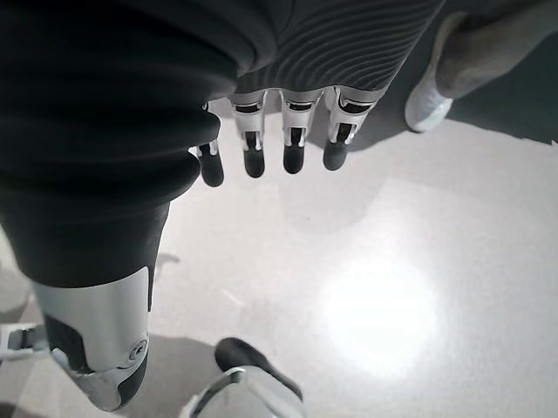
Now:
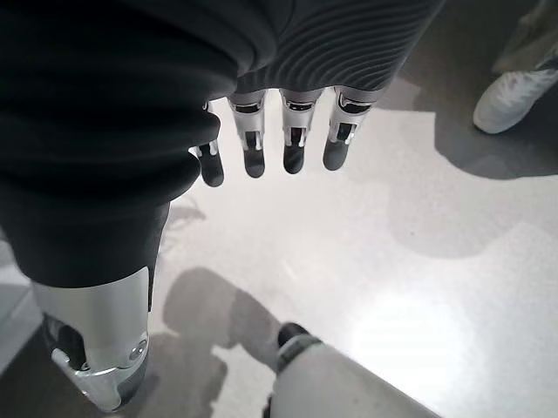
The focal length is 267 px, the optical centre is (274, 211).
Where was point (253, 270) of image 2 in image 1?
[174, 303]
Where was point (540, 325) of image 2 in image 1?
[426, 259]
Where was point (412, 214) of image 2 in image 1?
[302, 202]
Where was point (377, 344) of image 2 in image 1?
[305, 327]
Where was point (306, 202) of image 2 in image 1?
[208, 221]
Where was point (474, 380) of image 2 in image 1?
[390, 325]
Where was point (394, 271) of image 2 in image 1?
[301, 256]
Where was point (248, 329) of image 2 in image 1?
[185, 362]
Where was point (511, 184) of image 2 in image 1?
[371, 152]
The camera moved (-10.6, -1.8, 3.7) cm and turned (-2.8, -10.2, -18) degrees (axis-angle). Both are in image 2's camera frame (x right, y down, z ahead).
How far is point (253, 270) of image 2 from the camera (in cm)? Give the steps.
Match in image 1: (174, 303)
Lens distortion: small
With the camera's turn undone = (174, 303) rotated by (2.8, 10.2, 18) degrees = (206, 258)
Shift in x = 206 - 253 = -47 px
Pixels from centre = 206 - 274 = -68 px
Depth = (focal length · move right - pixels from centre · move ahead) / shift = (267 · (-10.6) - (-68) · 3.7) / (-47) = (-2830.2 - (-251.6)) / (-47) = -2578.6 / (-47) = 54.9 cm
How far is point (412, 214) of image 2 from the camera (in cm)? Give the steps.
Match in image 1: (302, 202)
Lens distortion: small
With the camera's turn undone = (302, 202) rotated by (2.8, 10.2, 18) degrees = (354, 206)
Shift in x = 354 - 412 = -58 px
Pixels from centre = 354 - 274 = 80 px
Depth = (focal length · move right - pixels from centre · move ahead) / shift = (267 · (-10.6) - 80 · 3.7) / (-58) = (-2830.2 - 296) / (-58) = -3126.2 / (-58) = 53.9 cm
